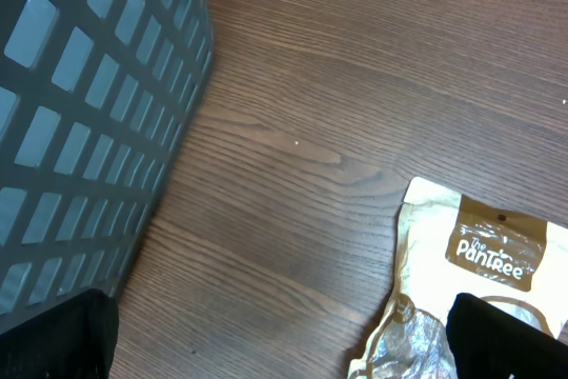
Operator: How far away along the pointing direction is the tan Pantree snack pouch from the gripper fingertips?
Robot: Approximately 15.4 centimeters
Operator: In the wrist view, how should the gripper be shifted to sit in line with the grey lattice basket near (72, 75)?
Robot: 8.9 centimeters left / 5.2 centimeters up
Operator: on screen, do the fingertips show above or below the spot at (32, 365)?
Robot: Above
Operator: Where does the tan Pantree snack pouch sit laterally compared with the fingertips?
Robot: 16.6 centimeters right
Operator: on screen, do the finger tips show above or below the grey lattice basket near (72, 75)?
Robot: Below
